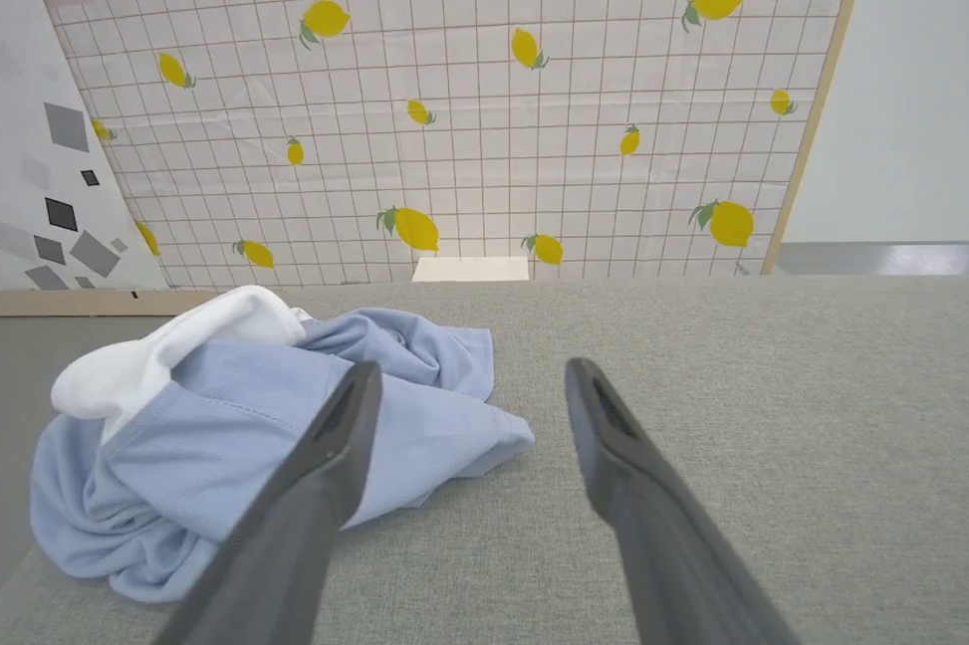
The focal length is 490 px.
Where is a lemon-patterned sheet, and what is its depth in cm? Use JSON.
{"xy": [343, 137], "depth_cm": 87.0}
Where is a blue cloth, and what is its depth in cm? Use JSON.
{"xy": [139, 499], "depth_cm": 22.3}
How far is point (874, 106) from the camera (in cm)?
90.7
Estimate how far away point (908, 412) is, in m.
0.28
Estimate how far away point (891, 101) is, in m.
0.90
